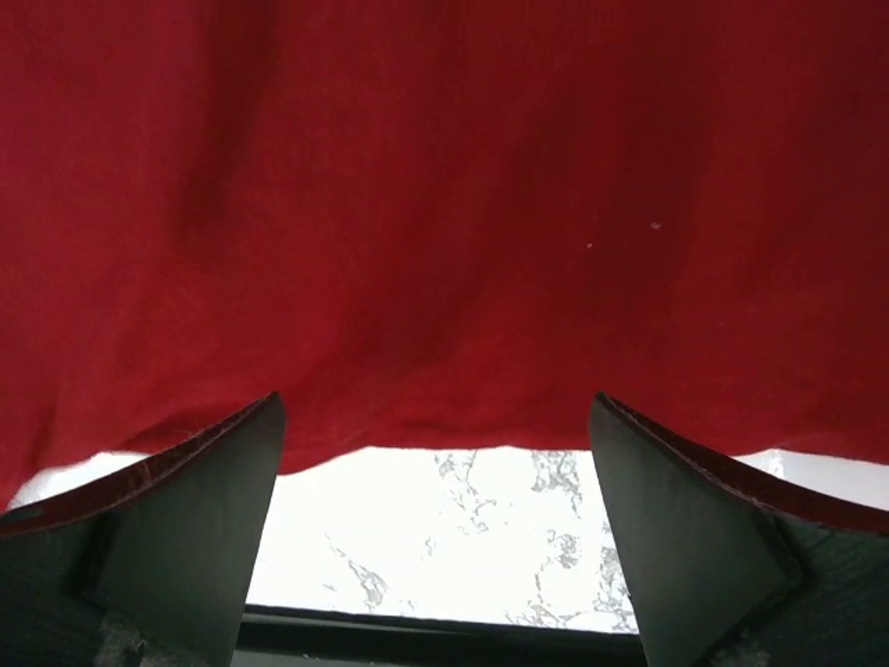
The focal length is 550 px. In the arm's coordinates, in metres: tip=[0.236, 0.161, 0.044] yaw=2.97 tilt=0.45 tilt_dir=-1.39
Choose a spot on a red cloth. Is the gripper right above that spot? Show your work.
Red cloth: at (442, 221)
Spot straight below the gripper: (451, 355)
Gap right in the image ~ -0.003 m
Gap up in the image ~ 0.044 m
Image right, in the arm's axes = (cos(yaw), sin(yaw)) = (cos(2.97), sin(2.97)) = (-0.985, 0.171)
Image up, in the arm's axes = (-sin(yaw), cos(yaw)) = (-0.171, -0.985)
Move = gap right * image right + gap up * image up = -0.003 * (-0.985, 0.171) + 0.044 * (-0.171, -0.985) = (-0.005, -0.044) m
New position = tip + move = (0.236, 0.161) + (-0.005, -0.044) = (0.231, 0.117) m
Length of the move = sqrt((-0.005)**2 + (-0.044)**2) = 0.044 m
Lined up (within 0.02 m)? 0.044 >= 0.02, so no
